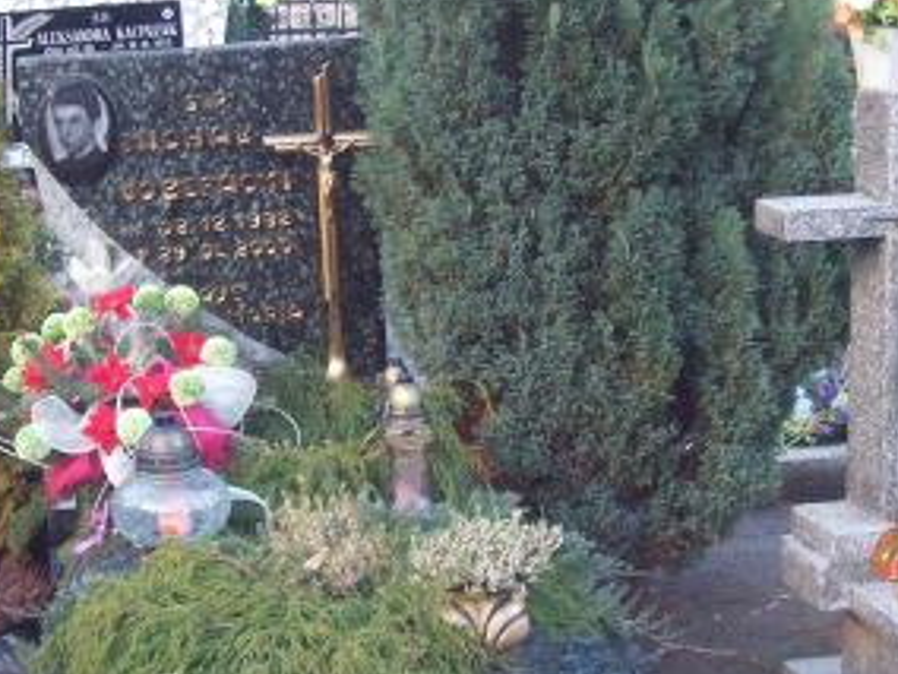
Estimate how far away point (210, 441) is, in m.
4.265
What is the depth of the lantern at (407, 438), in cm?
425.0
